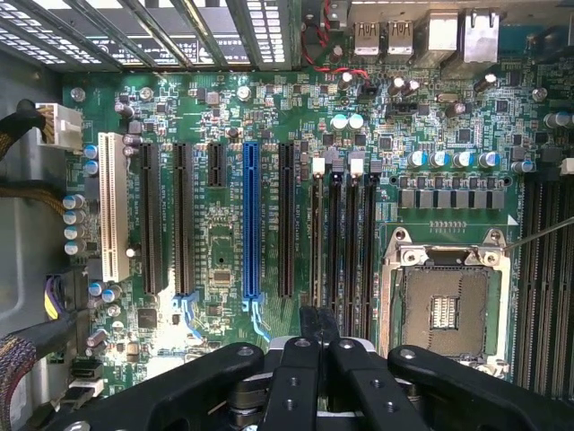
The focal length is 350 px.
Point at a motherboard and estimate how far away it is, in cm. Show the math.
Location: (249, 197)
Edges: (67, 221), (522, 202)
Size in the image = √((522 - 67)² + (221 - 202)²) = 455 px
Actual size ≈ 26.8 cm
Distance = focal length · actual size / size in the image = 350 · 26.8 / 455 = 20.6 cm
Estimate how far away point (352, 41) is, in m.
0.195
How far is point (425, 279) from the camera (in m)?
0.209
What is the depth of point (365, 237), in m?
0.207
